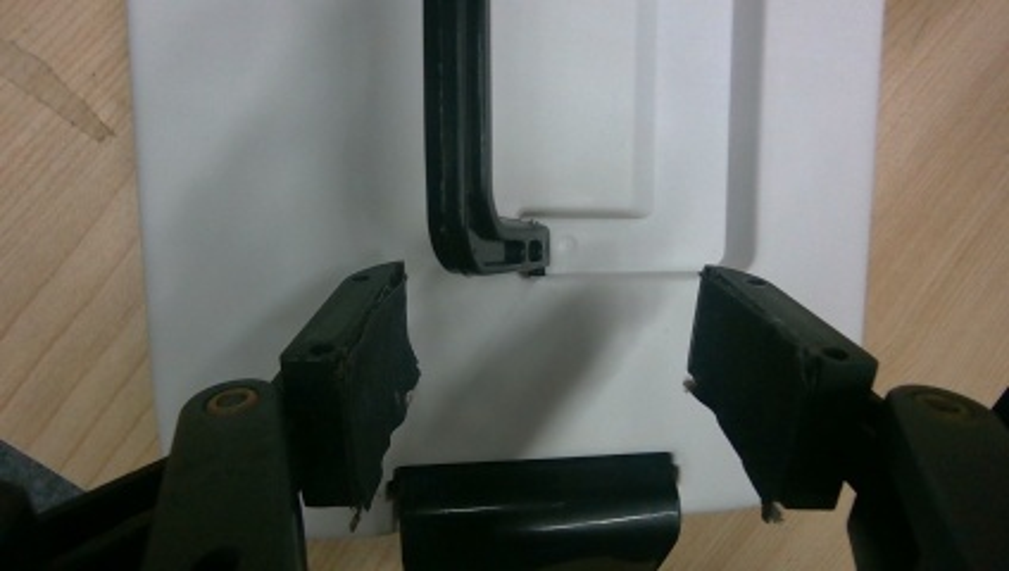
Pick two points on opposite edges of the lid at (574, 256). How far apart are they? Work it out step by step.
Physical span ≈ 17.8 cm
Edge pixels: (146, 256), (867, 256)
Span in pixels = 867 − 146 = 721 px
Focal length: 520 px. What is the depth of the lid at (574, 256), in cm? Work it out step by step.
Depth = focal length × physical span ÷ span in pixels = 520 × 17.8 ÷ 721 = 12.8 cm
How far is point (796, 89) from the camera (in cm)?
12.8
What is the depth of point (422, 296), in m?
0.12
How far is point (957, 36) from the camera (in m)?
0.16
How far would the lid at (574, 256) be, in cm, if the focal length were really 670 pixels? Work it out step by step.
Depth = focal length × physical span ÷ span in pixels = 670 × 17.8 ÷ 721 = 16.5 cm
